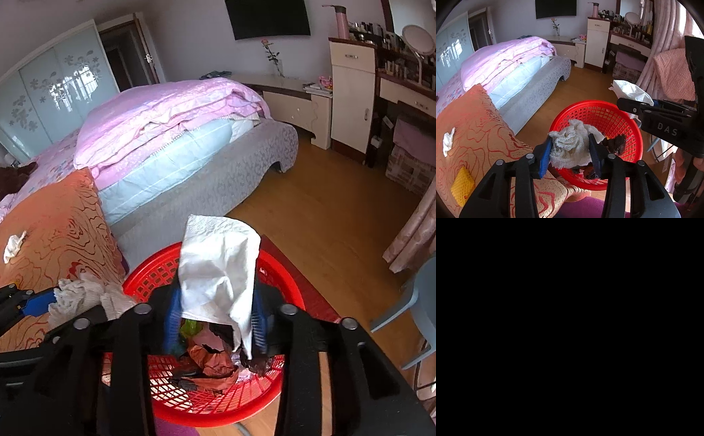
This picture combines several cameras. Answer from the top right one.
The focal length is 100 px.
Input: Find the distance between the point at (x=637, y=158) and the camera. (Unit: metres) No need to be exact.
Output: 0.16 m
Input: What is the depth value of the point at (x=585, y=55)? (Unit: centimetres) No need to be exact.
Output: 130 cm
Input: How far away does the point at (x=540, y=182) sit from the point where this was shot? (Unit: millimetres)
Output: 103 mm
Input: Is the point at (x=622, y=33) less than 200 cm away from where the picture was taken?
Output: yes
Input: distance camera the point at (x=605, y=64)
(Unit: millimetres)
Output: 1284 mm
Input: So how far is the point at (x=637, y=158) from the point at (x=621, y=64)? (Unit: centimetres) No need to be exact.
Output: 136 cm
